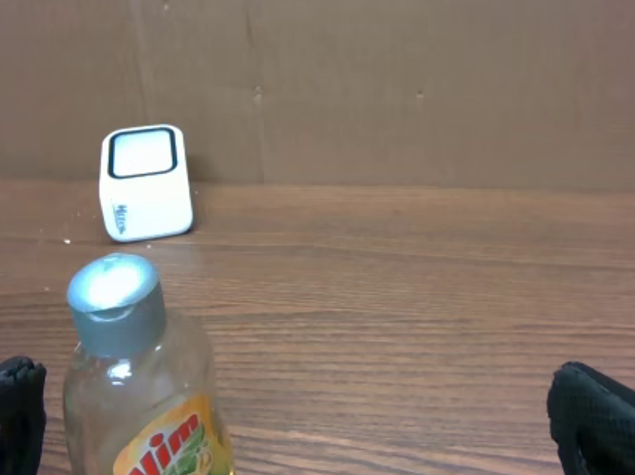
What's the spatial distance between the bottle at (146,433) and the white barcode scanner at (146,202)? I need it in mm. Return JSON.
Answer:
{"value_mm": 358}
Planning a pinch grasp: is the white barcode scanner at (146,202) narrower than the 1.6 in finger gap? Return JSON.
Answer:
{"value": false}
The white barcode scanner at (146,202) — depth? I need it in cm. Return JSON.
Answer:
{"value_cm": 51.0}
